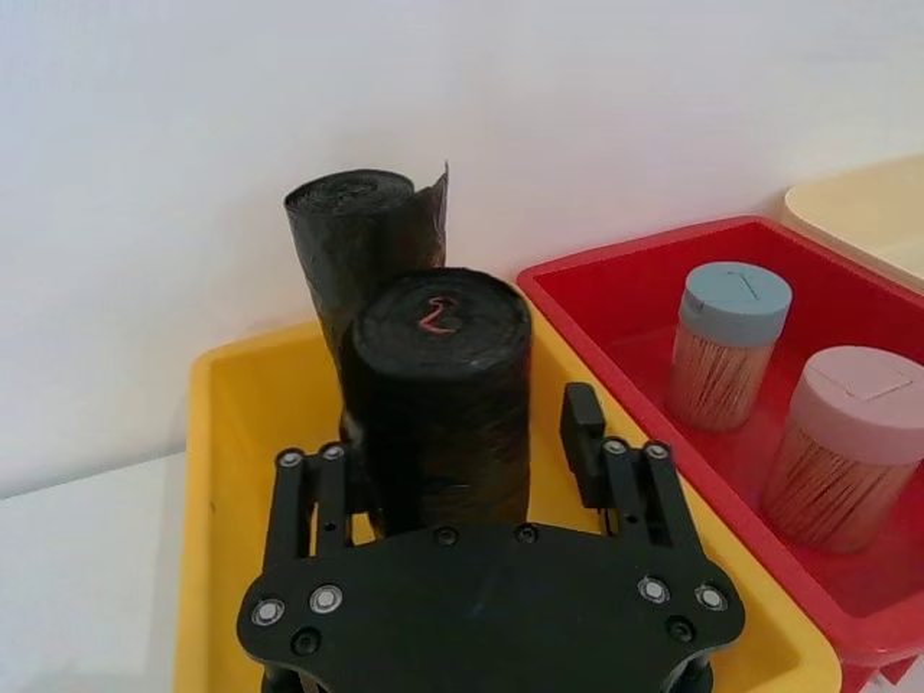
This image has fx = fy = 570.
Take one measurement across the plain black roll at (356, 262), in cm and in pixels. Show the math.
Physical size ≈ 5.6 cm
Endpoints: (306, 279), (445, 233)
Size in pixels = √((445 - 306)² + (279 - 233)²) = 146 px
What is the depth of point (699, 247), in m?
0.367
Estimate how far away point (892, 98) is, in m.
0.384
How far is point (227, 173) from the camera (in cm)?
27.4
